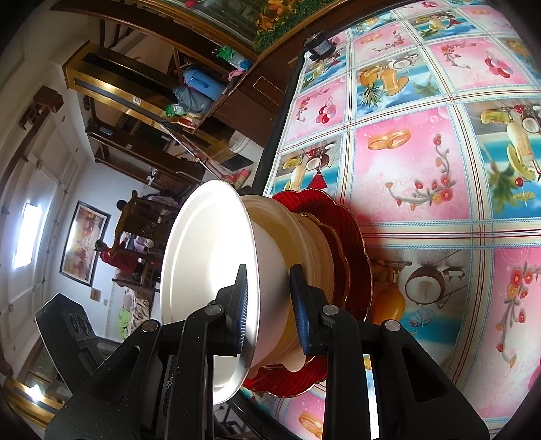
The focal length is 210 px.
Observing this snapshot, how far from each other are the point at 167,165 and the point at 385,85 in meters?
3.598

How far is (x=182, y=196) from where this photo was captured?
372.1 centimetres

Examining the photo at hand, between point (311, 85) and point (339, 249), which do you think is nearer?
point (339, 249)

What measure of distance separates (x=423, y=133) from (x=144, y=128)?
16.069 feet

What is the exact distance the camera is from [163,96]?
60.53 inches

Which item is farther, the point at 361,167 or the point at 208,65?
the point at 208,65

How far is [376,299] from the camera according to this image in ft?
0.463

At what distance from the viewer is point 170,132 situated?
1787 mm

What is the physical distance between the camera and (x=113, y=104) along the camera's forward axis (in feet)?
4.870

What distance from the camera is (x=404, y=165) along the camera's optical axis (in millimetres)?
159

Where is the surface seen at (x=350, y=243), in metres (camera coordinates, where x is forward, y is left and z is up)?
(0.136, -0.057, -0.015)

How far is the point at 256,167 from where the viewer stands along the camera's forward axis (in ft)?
6.577

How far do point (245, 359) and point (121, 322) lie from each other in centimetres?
515.4

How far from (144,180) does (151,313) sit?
279.5cm

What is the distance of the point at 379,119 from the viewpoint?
195 mm

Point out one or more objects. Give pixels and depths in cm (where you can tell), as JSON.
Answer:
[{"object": "white bowl", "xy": [216, 271], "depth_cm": 17.5}, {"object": "cream bowl", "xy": [304, 237]}, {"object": "table", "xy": [416, 162], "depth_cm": 14.9}, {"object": "red plate", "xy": [345, 244], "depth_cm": 14.0}]

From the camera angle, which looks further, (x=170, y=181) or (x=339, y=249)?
(x=170, y=181)

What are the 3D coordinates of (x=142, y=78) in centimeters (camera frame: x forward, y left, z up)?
(139.4, 121.5, 138.6)
